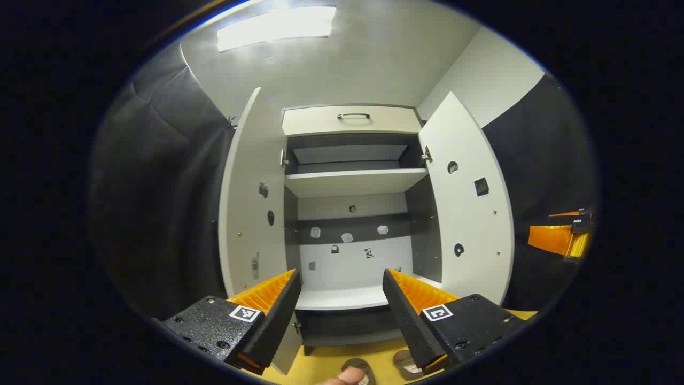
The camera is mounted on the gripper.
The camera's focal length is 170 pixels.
Which has the lower depth value, the point at 241,92 or the point at 221,176? Reply in plain English. Looking at the point at 241,92 and the point at 221,176, what sits nearer the lens is the point at 221,176.
How far does the camera sit from the point at 283,112 in centimetres? No need to be exact. Reply in plain English. The depth of the point at 283,112 is 57 cm.
What's the z-distance of the cabinet at 352,184 from the camera in centimetres? No need to be exact. Reply in plain English. Measured from the camera, the cabinet at 352,184 is 60 cm away.
